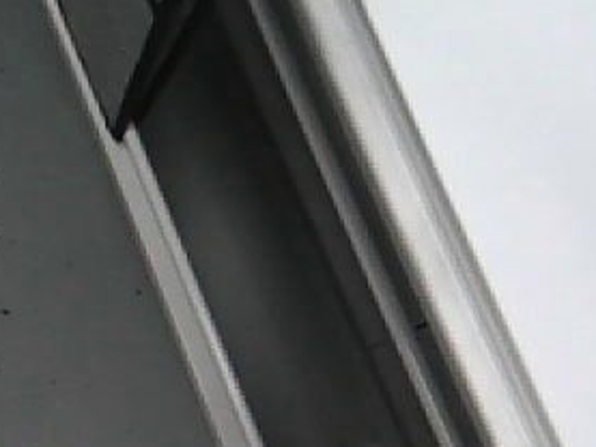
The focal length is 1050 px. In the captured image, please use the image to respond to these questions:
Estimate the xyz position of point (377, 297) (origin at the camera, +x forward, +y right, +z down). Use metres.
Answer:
(0.460, 0.034, 0.032)

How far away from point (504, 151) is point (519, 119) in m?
0.011

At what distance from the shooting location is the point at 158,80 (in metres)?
0.628

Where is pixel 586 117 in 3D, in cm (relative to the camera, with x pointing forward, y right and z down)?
(30.5, 8.0, -3.0)

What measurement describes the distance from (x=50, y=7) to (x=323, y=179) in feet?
1.154

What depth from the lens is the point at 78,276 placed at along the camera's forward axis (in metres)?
1.125

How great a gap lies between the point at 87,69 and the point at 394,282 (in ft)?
1.139

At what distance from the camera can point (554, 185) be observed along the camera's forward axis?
1.028ft

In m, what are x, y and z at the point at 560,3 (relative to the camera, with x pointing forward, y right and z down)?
(0.306, 0.073, -0.062)

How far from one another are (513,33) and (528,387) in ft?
0.347

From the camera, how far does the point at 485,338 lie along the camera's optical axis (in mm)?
329

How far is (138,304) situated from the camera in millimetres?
1139

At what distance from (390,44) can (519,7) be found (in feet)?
0.141

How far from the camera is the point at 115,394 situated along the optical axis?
110.3 cm

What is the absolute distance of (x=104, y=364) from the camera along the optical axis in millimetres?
1108

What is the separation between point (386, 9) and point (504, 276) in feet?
0.298

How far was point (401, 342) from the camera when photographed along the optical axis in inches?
17.94

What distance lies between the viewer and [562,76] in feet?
1.011
